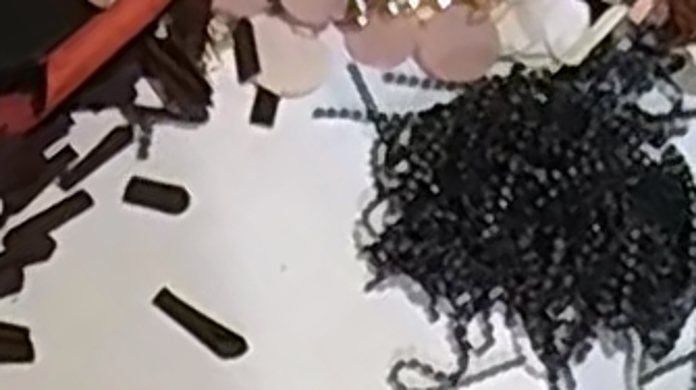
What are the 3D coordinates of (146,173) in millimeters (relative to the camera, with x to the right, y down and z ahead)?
(-86, -9, 544)

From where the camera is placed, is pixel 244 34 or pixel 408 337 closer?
pixel 408 337

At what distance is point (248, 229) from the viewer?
53.6cm

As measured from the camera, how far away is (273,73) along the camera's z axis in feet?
1.87

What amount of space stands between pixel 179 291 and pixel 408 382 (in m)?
0.10

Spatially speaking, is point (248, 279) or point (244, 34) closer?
point (248, 279)

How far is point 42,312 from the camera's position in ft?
1.67

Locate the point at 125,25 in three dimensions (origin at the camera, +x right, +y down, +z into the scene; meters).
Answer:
(-0.094, -0.072, 0.539)

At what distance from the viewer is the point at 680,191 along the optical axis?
0.54m

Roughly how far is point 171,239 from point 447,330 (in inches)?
4.71

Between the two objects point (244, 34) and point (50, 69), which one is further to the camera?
point (244, 34)

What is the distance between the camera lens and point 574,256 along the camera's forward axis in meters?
0.52

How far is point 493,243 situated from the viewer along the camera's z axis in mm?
518

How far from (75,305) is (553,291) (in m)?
0.19

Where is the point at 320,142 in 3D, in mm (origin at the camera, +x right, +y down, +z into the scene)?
(-12, -23, 561)

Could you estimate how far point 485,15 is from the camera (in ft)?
1.91

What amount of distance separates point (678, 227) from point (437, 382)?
117 millimetres

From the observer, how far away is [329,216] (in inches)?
21.32

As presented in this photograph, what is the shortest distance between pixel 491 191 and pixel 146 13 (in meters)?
0.16

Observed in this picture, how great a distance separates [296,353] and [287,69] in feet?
0.44

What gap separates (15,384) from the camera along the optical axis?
1.619 ft
